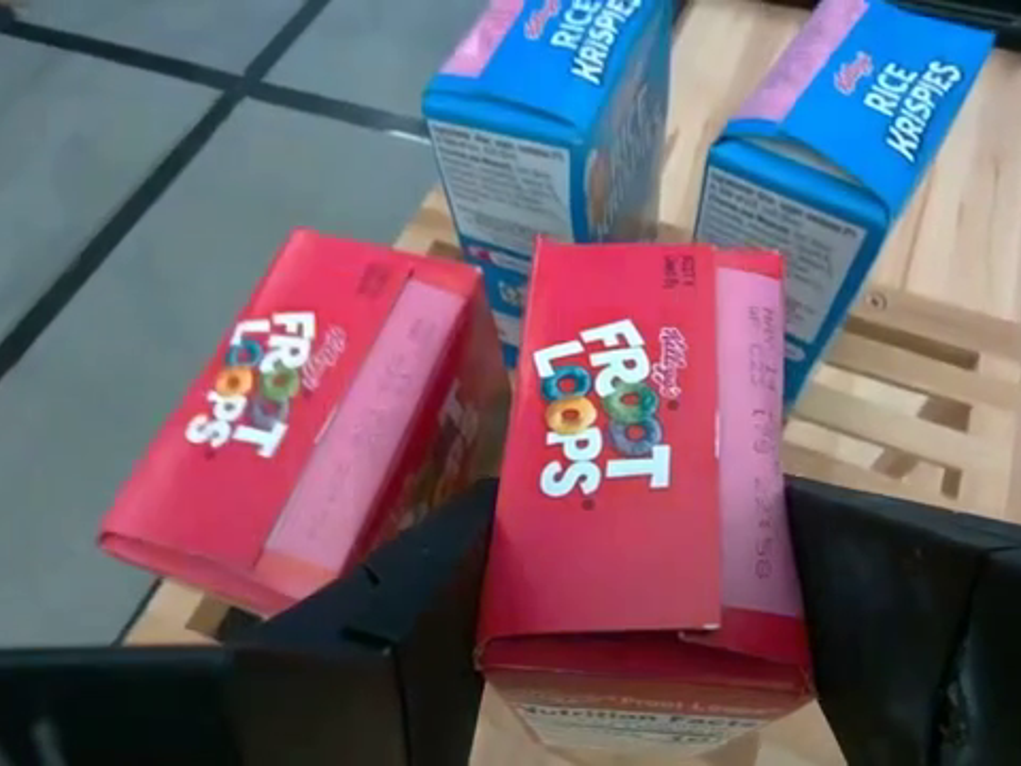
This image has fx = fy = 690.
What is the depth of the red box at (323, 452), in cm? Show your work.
Real size ≈ 7.0 cm
Edges: (225, 599), (451, 262)
Size in pixels = sqrt((451 - 225)^2 + (599 - 262)^2) = 406 px
Distance from the camera = focal length * real size / size in pixels = 690 * 7.0 / 406 = 11.9 cm
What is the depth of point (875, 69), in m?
0.15
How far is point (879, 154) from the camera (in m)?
0.14
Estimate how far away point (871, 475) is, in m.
0.23
